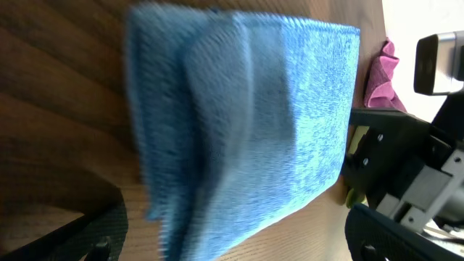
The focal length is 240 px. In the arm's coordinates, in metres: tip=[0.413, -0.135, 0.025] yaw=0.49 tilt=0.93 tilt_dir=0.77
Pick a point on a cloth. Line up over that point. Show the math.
Cloth: at (380, 97)
Where the gripper would land: (212, 205)
Offset right in the image ~ 0.446 m
Offset up in the image ~ 0.017 m
Image right, in the arm's axes = (cos(yaw), sin(yaw)) = (cos(0.49), sin(0.49)) = (0.882, 0.471)
Image up, in the arm's axes = (-sin(yaw), cos(yaw)) = (-0.471, 0.882)
Move = offset right * image right + offset up * image up = 0.446 * (0.882, 0.471) + 0.017 * (-0.471, 0.882) = (0.385, 0.225) m
Target = tip + move = (0.413, -0.135) + (0.385, 0.225) = (0.798, 0.090) m
Distance to move = sqrt(0.385**2 + 0.225**2) = 0.446 m
Lined up before the move (within 0.02 m)? 0.446 >= 0.02, so no
